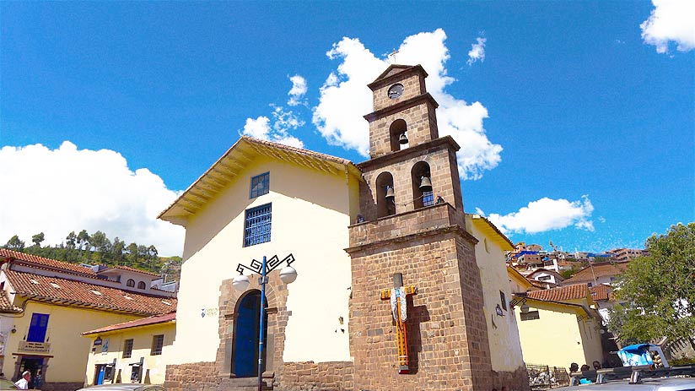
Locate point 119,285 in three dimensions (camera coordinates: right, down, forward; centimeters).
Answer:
(-1751, 686, 3422)

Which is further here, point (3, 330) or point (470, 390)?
point (3, 330)

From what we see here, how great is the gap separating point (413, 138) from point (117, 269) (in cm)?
3150

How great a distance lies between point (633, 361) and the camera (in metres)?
15.6

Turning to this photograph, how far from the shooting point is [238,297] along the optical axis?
16.7 meters

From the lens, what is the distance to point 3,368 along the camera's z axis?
22219 mm

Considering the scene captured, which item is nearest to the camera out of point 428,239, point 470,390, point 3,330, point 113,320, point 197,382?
point 470,390

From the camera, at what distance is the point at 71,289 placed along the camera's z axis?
1059 inches

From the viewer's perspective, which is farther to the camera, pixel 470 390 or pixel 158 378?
pixel 158 378

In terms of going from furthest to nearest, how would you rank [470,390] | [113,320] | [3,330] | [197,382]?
[113,320], [3,330], [197,382], [470,390]

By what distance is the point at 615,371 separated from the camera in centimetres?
855

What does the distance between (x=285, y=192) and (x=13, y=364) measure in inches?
699

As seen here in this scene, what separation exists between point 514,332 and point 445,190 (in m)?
6.69

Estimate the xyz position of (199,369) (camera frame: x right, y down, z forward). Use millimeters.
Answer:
(-5523, 6483, 16641)

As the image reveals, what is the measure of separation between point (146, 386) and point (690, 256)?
81.4 feet

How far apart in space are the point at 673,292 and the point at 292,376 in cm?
1973

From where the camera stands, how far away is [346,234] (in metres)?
15.0

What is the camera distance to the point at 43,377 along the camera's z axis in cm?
2361

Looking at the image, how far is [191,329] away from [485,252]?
11.7m

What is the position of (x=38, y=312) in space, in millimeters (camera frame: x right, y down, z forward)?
(-16679, 6280, 24062)

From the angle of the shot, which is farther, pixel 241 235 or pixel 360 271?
pixel 241 235

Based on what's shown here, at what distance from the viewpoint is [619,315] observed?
29.8 m

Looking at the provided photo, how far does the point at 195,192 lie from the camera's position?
1927 centimetres
